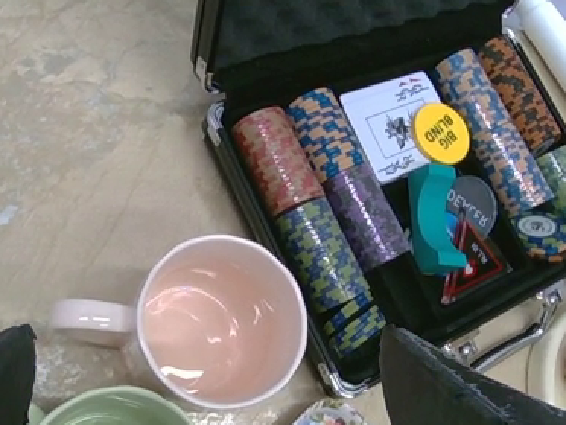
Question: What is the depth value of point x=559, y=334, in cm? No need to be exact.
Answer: 46 cm.

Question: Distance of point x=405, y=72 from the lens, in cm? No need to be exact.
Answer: 47 cm.

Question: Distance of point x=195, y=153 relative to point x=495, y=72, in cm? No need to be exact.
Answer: 26 cm.

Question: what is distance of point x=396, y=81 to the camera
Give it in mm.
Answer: 466 mm.

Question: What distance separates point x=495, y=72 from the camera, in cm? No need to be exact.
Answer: 50 cm.

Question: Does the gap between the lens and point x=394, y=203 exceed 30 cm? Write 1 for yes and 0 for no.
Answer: 1

